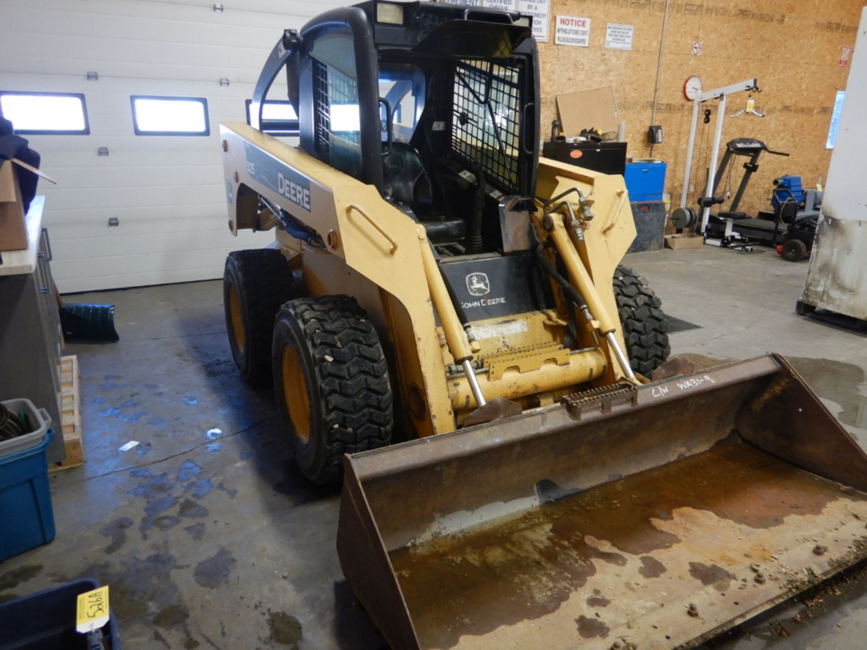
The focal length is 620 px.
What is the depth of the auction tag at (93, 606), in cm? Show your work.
Opposite edges: (93, 589), (93, 631)
Physical size: about 11.2 cm
Apparent size = 631 - 589 = 42 px
Distance from the camera = focal length * physical size / apparent size = 620 * 11.2 / 42 = 165.3 cm
